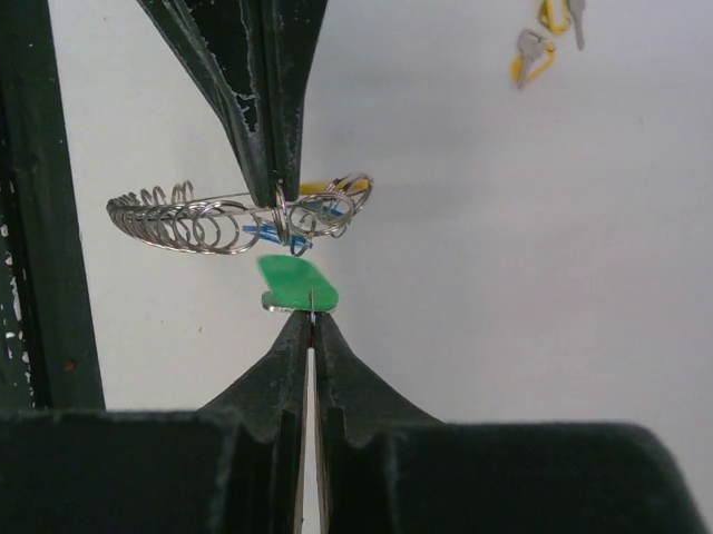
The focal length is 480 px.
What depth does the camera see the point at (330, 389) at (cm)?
About 8.8 centimeters
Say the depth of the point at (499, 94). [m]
About 0.426 meters
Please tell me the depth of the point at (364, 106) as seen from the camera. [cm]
About 37.2 centimeters
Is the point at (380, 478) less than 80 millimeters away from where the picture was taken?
Yes
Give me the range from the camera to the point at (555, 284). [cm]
About 47.4 centimeters
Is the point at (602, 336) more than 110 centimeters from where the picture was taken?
No
